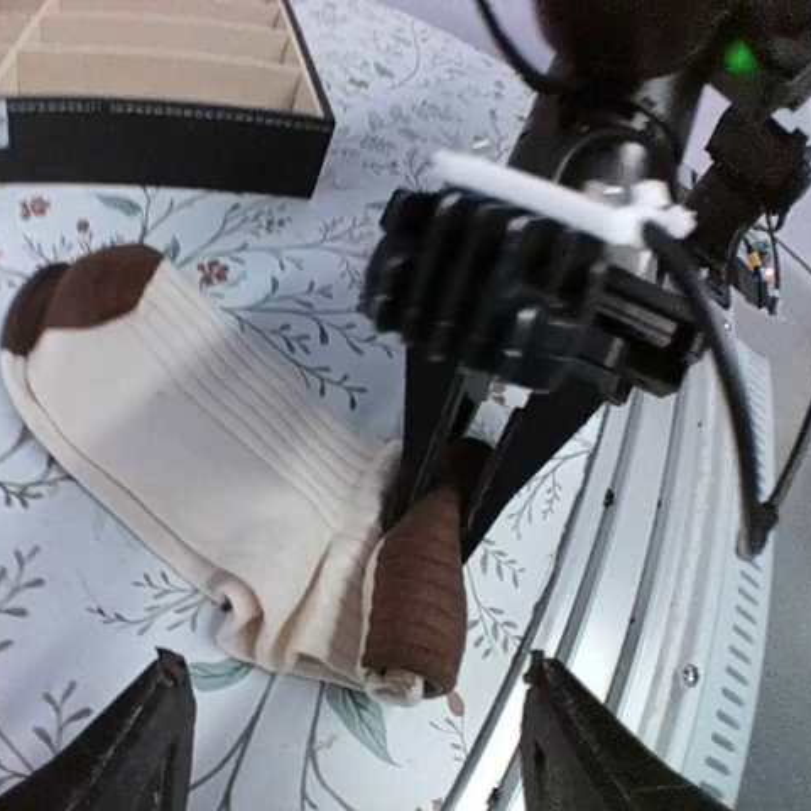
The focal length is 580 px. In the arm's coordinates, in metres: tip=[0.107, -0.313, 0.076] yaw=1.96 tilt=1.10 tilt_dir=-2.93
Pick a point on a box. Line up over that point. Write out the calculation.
Box: pixel (61, 97)
Spot straight below the gripper: (275, 715)
Error right in the image ≈ -0.128 m
Error up in the image ≈ 0.219 m
Image right, in the arm's axes = (cos(yaw), sin(yaw)) = (cos(1.96), sin(1.96)) = (-0.379, 0.925)
Image up, in the arm's axes = (-sin(yaw), cos(yaw)) = (-0.925, -0.379)
Move = error right * image right + error up * image up = -0.128 * (-0.379, 0.925) + 0.219 * (-0.925, -0.379) = (-0.154, -0.201) m
Goal = tip + move = (0.107, -0.313) + (-0.154, -0.201) = (-0.047, -0.514) m
Length of the move = sqrt((-0.154)^2 + (-0.201)^2) = 0.253 m
Lined up before the move (within 0.02 m)? 0.253 >= 0.02, so no
